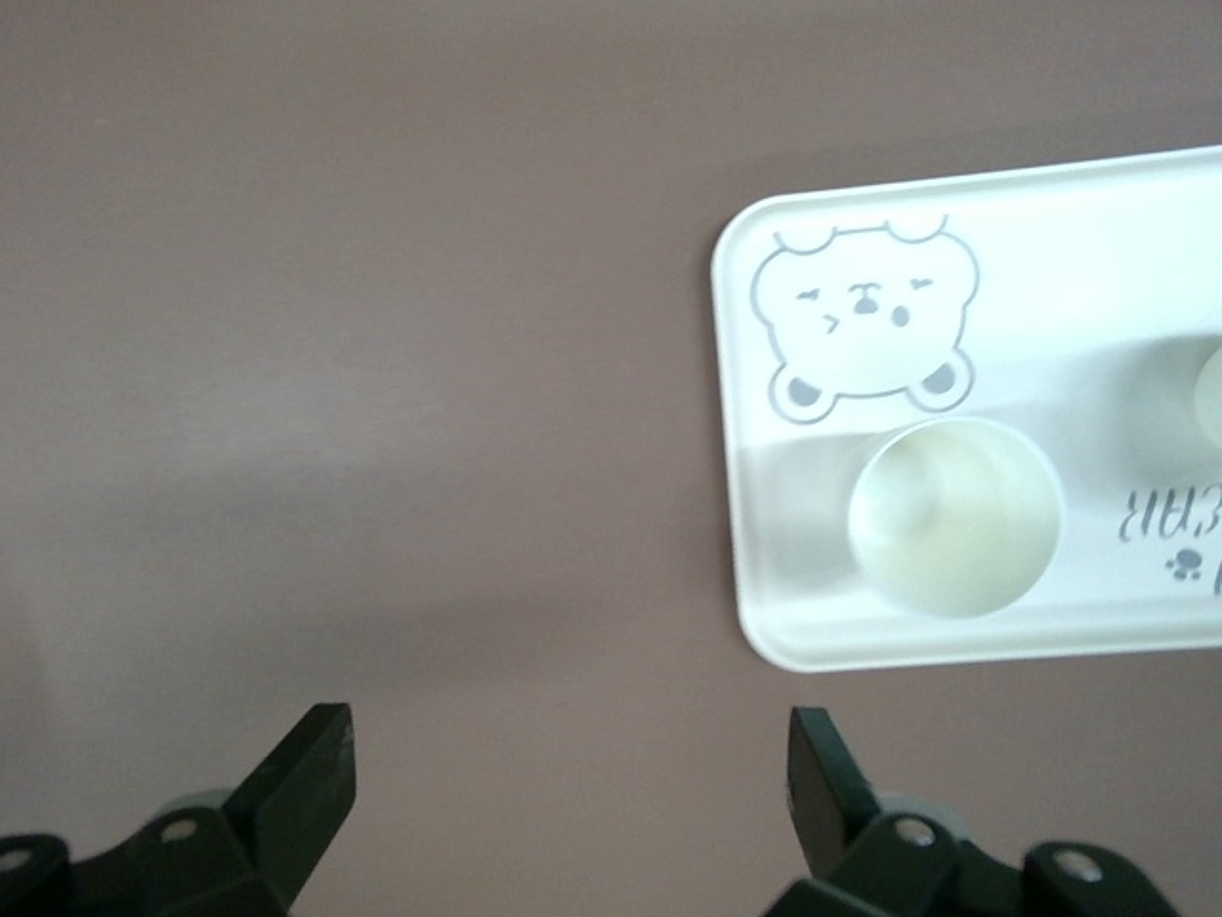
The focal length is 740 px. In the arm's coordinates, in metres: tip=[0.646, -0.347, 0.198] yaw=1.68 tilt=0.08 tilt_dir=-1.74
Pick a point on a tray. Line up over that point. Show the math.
Tray: at (1058, 310)
Spot straight below the gripper: (629, 566)
Error right in the image ~ 0.199 m
Error up in the image ~ 0.118 m
Image right, in the arm's axes = (cos(yaw), sin(yaw)) = (cos(1.68), sin(1.68)) = (-0.109, 0.994)
Image up, in the arm's axes = (-sin(yaw), cos(yaw)) = (-0.994, -0.109)
Move = error right * image right + error up * image up = 0.199 * (-0.109, 0.994) + 0.118 * (-0.994, -0.109) = (-0.139, 0.185) m
Goal = tip + move = (0.646, -0.347) + (-0.139, 0.185) = (0.507, -0.162) m
Distance to move = sqrt((-0.139)**2 + 0.185**2) = 0.231 m
Lined up to begin with (within 0.02 m)? 0.231 >= 0.02, so no
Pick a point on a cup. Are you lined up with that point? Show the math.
Cup: at (957, 501)
Spot straight below the gripper: (629, 566)
Error right in the image ~ 0.155 m
Error up in the image ~ 0.030 m
Image right, in the arm's axes = (cos(yaw), sin(yaw)) = (cos(1.68), sin(1.68)) = (-0.109, 0.994)
Image up, in the arm's axes = (-sin(yaw), cos(yaw)) = (-0.994, -0.109)
Move = error right * image right + error up * image up = 0.155 * (-0.109, 0.994) + 0.030 * (-0.994, -0.109) = (-0.047, 0.151) m
Goal = tip + move = (0.646, -0.347) + (-0.047, 0.151) = (0.599, -0.196) m
Distance to move = sqrt((-0.047)**2 + 0.151**2) = 0.158 m
Lined up (within 0.02 m)? 0.158 >= 0.02, so no
